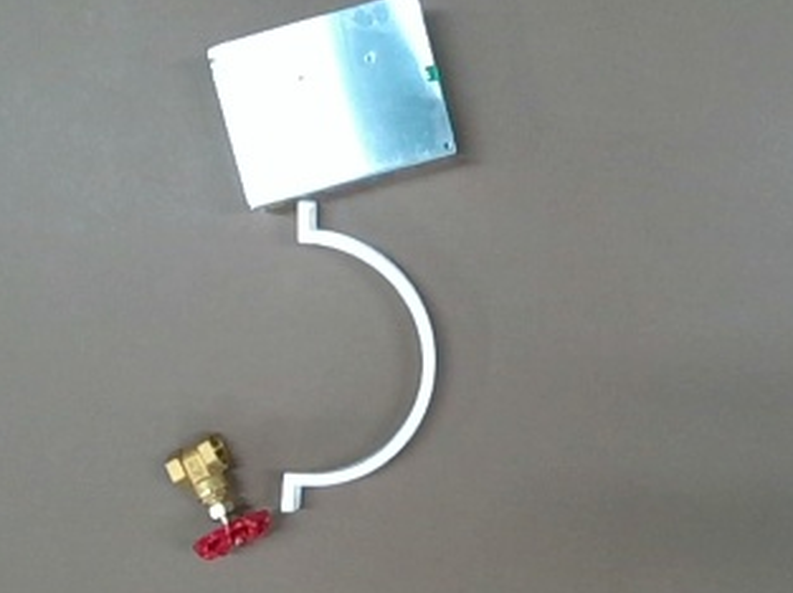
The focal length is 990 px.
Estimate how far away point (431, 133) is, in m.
0.58
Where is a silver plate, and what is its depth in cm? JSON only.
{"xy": [330, 100], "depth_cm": 58.6}
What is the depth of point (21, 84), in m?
0.63
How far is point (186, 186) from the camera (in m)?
0.63
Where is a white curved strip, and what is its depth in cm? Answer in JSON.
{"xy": [312, 234], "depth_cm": 61.2}
